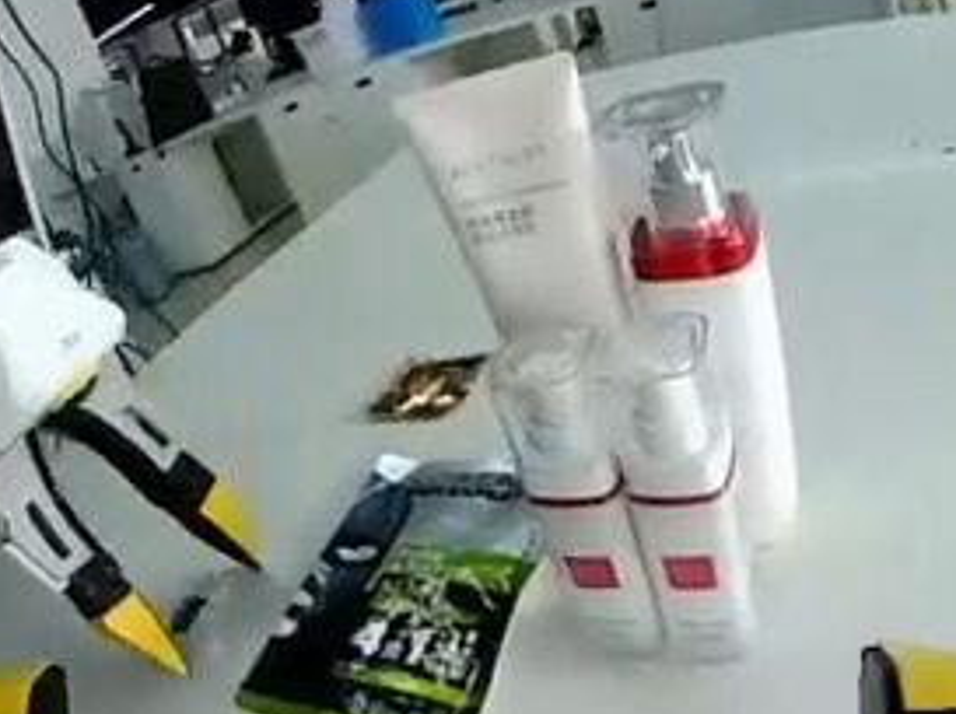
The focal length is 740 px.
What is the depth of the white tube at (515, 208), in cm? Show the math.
Actual span ~ 4.8 cm
Endpoints: (452, 226), (597, 185)
Apparent span = sqrt((597 - 452)**2 + (226 - 185)**2) = 151 px
Depth = focal length * actual span / apparent span = 740 * 4.8 / 151 = 23.5 cm
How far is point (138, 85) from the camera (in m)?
3.33
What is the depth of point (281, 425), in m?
0.47
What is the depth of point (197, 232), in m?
3.48
